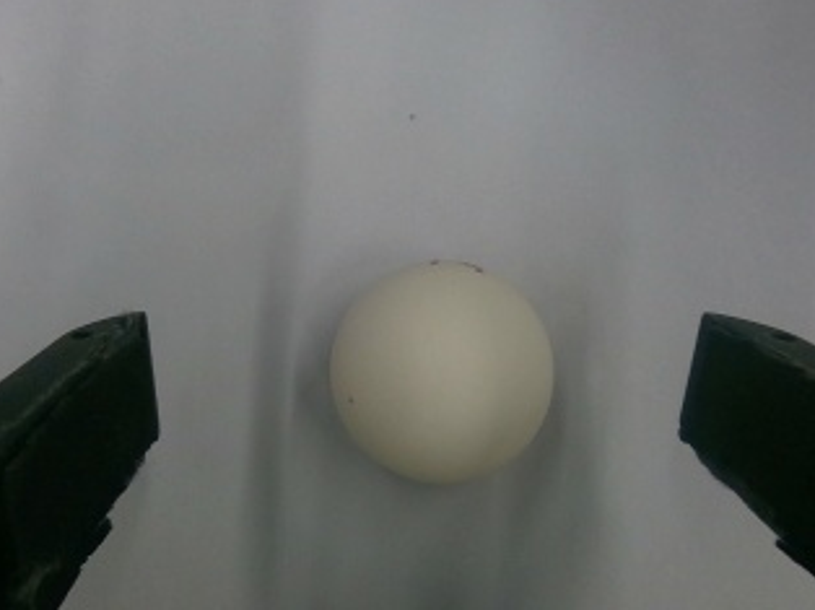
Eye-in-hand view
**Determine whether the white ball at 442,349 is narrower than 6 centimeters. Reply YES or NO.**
YES.

